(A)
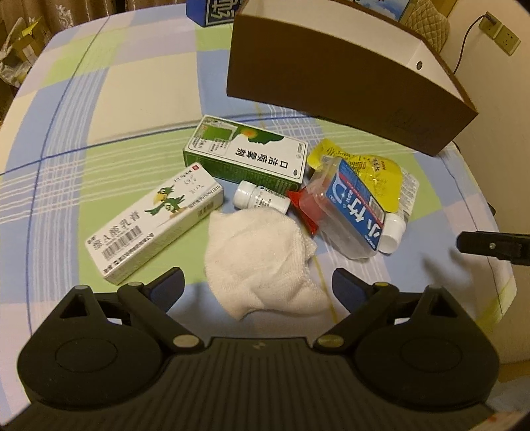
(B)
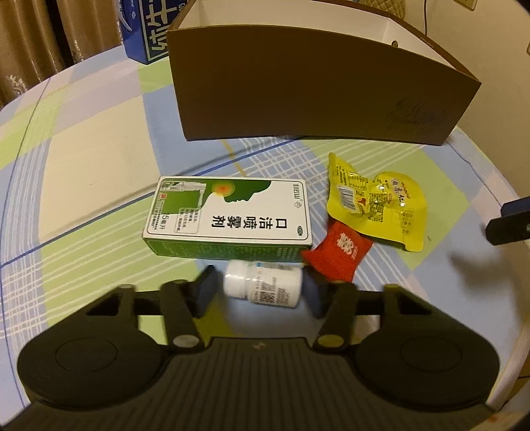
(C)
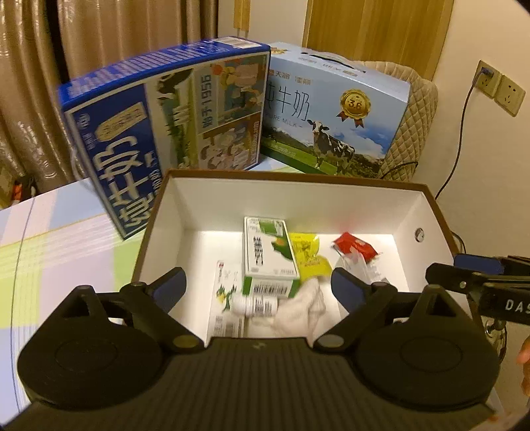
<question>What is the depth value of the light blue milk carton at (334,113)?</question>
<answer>Measured from the camera, the light blue milk carton at (334,113) is 13.6 inches away.</answer>
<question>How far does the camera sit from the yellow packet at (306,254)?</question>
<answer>The camera is separated from the yellow packet at (306,254) by 12.4 inches.</answer>
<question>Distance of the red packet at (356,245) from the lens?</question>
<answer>The photo places the red packet at (356,245) at a depth of 12.5 inches.</answer>
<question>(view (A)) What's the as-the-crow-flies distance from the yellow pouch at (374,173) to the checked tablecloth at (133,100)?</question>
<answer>The distance from the yellow pouch at (374,173) to the checked tablecloth at (133,100) is 12.2 inches.</answer>
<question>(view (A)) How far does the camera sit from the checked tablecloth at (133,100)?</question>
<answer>The distance from the camera to the checked tablecloth at (133,100) comes out to 10.7 inches.</answer>
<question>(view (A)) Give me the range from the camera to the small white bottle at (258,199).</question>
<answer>The photo places the small white bottle at (258,199) at a depth of 8.3 inches.</answer>
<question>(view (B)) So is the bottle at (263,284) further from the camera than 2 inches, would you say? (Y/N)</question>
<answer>Y</answer>
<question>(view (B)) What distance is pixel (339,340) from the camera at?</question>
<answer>Along the camera's viewing axis, pixel (339,340) is 2.4 inches out.</answer>
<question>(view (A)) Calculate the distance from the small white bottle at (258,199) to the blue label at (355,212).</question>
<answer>The estimated distance from the blue label at (355,212) to the small white bottle at (258,199) is 3.2 inches.</answer>
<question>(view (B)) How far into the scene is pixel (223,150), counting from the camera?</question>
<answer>Looking through the camera, pixel (223,150) is about 9.3 inches away.</answer>
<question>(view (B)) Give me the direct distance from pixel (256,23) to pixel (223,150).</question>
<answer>Pixel (256,23) and pixel (223,150) sit about 10.5 inches from each other.</answer>
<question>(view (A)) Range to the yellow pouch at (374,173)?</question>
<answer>The camera sees the yellow pouch at (374,173) at a depth of 9.5 inches.</answer>
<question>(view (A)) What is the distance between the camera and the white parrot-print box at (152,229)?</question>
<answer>From the lens, the white parrot-print box at (152,229) is about 7.2 inches away.</answer>
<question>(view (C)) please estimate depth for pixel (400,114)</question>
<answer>The distance from the camera to pixel (400,114) is 11.2 inches.</answer>
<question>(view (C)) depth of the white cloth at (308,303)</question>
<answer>The depth of the white cloth at (308,303) is 9.5 inches.</answer>
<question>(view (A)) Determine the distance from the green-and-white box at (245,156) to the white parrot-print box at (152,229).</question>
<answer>Taking depth into account, the green-and-white box at (245,156) and the white parrot-print box at (152,229) are 4.1 inches apart.</answer>
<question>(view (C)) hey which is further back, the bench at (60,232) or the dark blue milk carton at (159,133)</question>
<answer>Of the bench at (60,232) and the dark blue milk carton at (159,133), the more remote from the camera is the bench.</answer>
